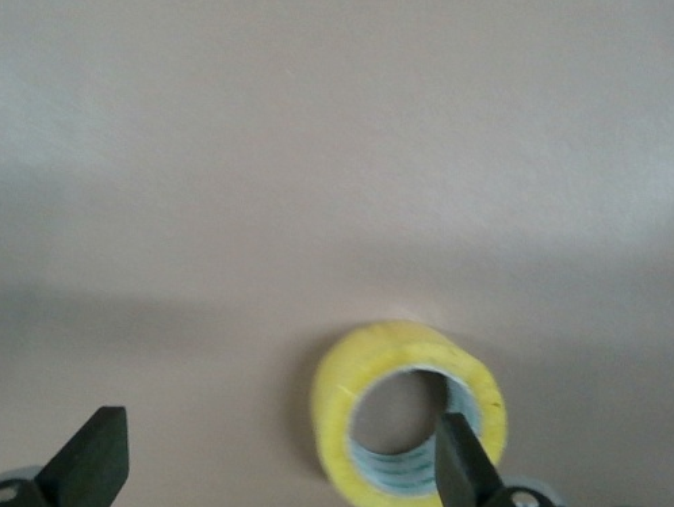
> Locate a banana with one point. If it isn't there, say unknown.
unknown
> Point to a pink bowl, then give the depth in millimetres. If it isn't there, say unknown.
unknown
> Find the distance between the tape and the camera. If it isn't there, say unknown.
About 355 mm.
